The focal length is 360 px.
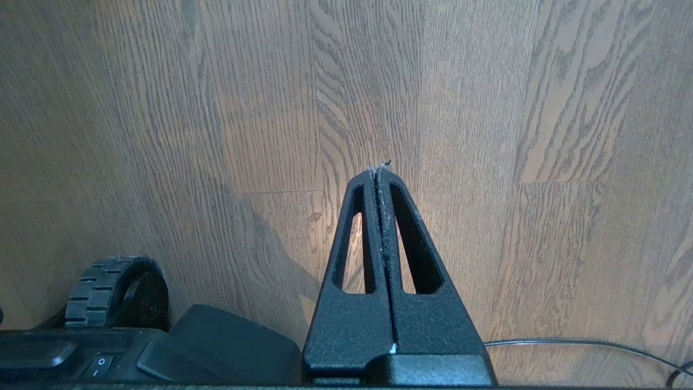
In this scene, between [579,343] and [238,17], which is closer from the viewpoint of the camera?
[238,17]

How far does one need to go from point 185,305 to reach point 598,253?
24.94 inches

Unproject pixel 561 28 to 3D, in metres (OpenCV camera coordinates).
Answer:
(0.236, -0.183, 0.382)

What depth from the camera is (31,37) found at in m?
0.41

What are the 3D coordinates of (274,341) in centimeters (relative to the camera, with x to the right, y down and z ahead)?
(-11.1, 22.6, 54.3)

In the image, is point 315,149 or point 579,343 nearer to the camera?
point 315,149

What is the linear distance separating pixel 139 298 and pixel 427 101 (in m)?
0.45

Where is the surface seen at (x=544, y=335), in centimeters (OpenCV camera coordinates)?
(32.3, 22.9, 56.7)

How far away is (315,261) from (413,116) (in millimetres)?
251

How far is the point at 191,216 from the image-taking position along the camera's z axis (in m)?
0.50

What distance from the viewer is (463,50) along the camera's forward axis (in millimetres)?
395

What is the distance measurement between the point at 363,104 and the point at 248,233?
24.3 centimetres

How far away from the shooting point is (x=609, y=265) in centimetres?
51.2

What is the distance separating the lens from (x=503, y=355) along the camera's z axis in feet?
1.92

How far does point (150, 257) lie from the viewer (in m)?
0.53

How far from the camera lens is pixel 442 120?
0.43 m

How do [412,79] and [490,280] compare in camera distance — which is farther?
[490,280]

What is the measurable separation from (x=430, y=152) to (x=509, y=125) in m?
0.10

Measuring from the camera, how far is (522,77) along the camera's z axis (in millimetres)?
404

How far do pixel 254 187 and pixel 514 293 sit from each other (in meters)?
0.42

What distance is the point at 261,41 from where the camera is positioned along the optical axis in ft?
1.32
